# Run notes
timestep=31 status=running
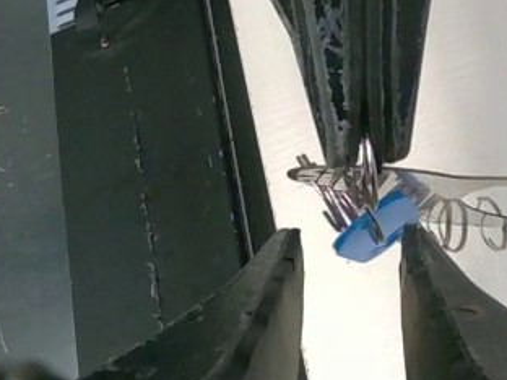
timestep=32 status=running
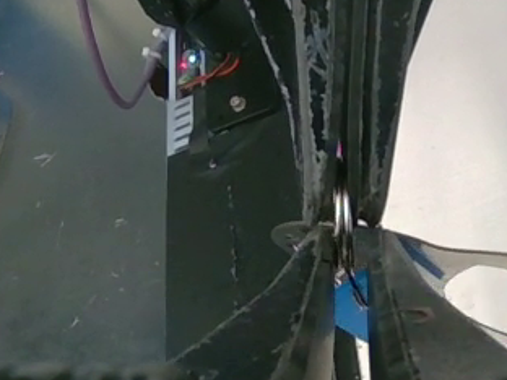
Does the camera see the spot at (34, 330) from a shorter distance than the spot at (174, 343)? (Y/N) N.
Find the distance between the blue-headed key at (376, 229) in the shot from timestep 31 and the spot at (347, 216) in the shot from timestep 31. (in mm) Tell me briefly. About 7mm, straight-line.
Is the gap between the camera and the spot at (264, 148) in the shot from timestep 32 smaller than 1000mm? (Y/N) Y.
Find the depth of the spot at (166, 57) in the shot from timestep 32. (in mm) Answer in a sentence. Its depth is about 688mm.
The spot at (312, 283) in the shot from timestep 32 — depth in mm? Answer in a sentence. That's 109mm.
